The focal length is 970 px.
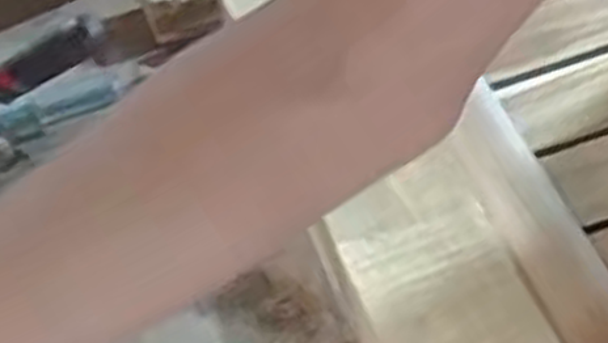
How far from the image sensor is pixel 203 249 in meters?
0.339

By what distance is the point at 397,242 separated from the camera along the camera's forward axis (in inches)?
19.29

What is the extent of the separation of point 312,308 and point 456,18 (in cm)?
25.1

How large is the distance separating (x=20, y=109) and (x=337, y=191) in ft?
0.915

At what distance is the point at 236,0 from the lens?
23.32 inches

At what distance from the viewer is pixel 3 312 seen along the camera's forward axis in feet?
1.096

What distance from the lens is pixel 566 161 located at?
0.540 metres

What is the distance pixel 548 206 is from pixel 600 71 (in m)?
0.109

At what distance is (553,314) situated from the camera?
1.580 feet

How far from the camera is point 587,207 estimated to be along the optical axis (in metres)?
0.524

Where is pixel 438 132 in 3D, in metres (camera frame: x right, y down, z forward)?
(0.047, -0.014, 0.344)

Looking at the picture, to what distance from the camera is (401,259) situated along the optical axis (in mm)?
485

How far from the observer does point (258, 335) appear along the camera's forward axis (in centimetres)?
51.5

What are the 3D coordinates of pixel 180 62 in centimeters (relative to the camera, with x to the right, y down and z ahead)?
(-4.3, -3.8, 33.5)

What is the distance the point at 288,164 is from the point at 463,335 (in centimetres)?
17.5

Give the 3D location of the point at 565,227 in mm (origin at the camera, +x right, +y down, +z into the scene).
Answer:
(134, 28, 510)
